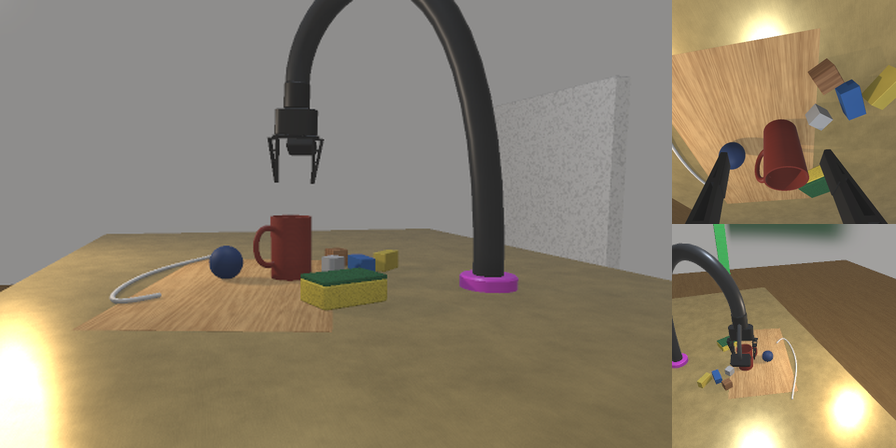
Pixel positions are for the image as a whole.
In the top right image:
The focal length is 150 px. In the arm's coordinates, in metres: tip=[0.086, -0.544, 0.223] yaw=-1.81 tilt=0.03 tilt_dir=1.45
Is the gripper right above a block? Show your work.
Block: pixel (826, 76)
Going straight down, the gripper lands at: (768, 74)
Gap right in the picture ≈ 0.079 m
Gap up in the picture ≈ 0.009 m
Picture right, in the arm's axes = (cos(yaw), sin(yaw)) = (cos(-1.81), sin(-1.81)) = (-0.237, -0.972)
Picture up, in the arm's axes = (-sin(yaw), cos(yaw)) = (0.972, -0.237)
Move = gap right × picture right + gap up × picture up = 0.079 × (-0.237, -0.972) + 0.009 × (0.972, -0.237) = (-0.010, -0.079) m
Goal = tip + move = (0.086, -0.544) + (-0.010, -0.079) = (0.076, -0.623) m
Length of the move = √((-0.010)² + (-0.079)²) = 0.080 m
Lined up (within 0.02 m)? 0.080 ≥ 0.02, so no
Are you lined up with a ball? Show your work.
Ball: pixel (734, 154)
Going straight down, the gripper lands at: (768, 74)
Gap right in the picture ≈ -0.068 m
Gap up in the picture ≈ -0.148 m
Picture right, in the arm's axes = (cos(yaw), sin(yaw)) = (cos(-1.81), sin(-1.81)) = (-0.237, -0.972)
Picture up, in the arm's axes = (-sin(yaw), cos(yaw)) = (0.972, -0.237)
Move = gap right × picture right + gap up × picture up = -0.068 × (-0.237, -0.972) + (-0.148) × (0.972, -0.237) = (-0.128, 0.101) m
Goal = tip + move = (0.086, -0.544) + (-0.128, 0.101) = (-0.042, -0.443) m
Length of the move = √((-0.128)² + 0.101²) = 0.163 m
Lined up (within 0.02 m)? 0.163 ≥ 0.02, so no
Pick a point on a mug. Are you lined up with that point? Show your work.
Mug: pixel (781, 156)
Going straight down, the gripper lands at: (768, 74)
Gap right in the picture ≈ 0.018 m
Gap up in the picture ≈ -0.095 m
Picture right, in the arm's axes = (cos(yaw), sin(yaw)) = (cos(-1.81), sin(-1.81)) = (-0.237, -0.972)
Picture up, in the arm's axes = (-sin(yaw), cos(yaw)) = (0.972, -0.237)
Move = gap right × picture right + gap up × picture up = 0.018 × (-0.237, -0.972) + (-0.095) × (0.972, -0.237) = (-0.097, 0.005) m
Goal = tip + move = (0.086, -0.544) + (-0.097, 0.005) = (-0.011, -0.539) m
Length of the move = √((-0.097)² + 0.005²) = 0.097 m
Lined up (within 0.02 m)? 0.097 ≥ 0.02, so no
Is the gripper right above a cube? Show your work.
Cube: pixel (818, 117)
Going straight down, the gripper lands at: (768, 74)
Gap right in the picture ≈ 0.086 m
Gap up in the picture ≈ -0.066 m
Picture right, in the arm's axes = (cos(yaw), sin(yaw)) = (cos(-1.81), sin(-1.81)) = (-0.237, -0.972)
Picture up, in the arm's axes = (-sin(yaw), cos(yaw)) = (0.972, -0.237)
Move = gap right × picture right + gap up × picture up = 0.086 × (-0.237, -0.972) + (-0.066) × (0.972, -0.237) = (-0.085, -0.068) m
Goal = tip + move = (0.086, -0.544) + (-0.085, -0.068) = (0.001, -0.612) m
Length of the move = √((-0.085)² + (-0.068)²) = 0.109 m
Lined up (within 0.02 m)? 0.109 ≥ 0.02, so no
